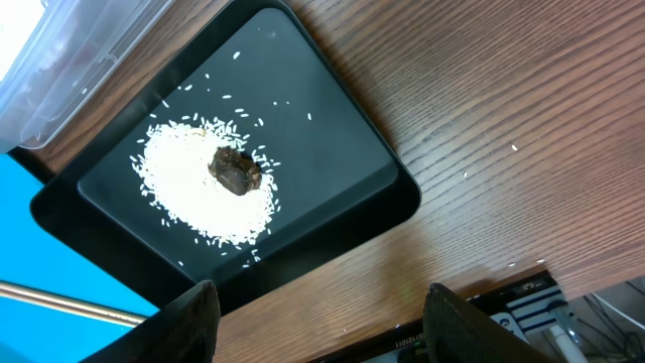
**Question:** How far away from the viewer does the point at column 510, row 77 sit?
**Answer:** In this image, the depth of the point at column 510, row 77 is roughly 23.1 cm.

**Question:** please estimate depth for the point at column 496, row 39
**Answer:** From the lens, the point at column 496, row 39 is about 21.9 cm away.

**Question:** Between the point at column 334, row 279 and the point at column 313, row 201, which is at greater depth?
**Answer:** Looking at the point at column 334, row 279 and the point at column 313, row 201, the one further back is the point at column 334, row 279.

**Question:** Let me know the depth of the point at column 192, row 56.
**Answer:** The photo places the point at column 192, row 56 at a depth of 22.8 cm.

**Question:** how far away is the point at column 105, row 213 from the camera in this shot
**Answer:** The distance from the camera to the point at column 105, row 213 comes out to 30.9 cm.

**Question:** Depth reading at the point at column 609, row 225?
**Answer:** From the look of it, the point at column 609, row 225 is 29.1 cm from the camera.

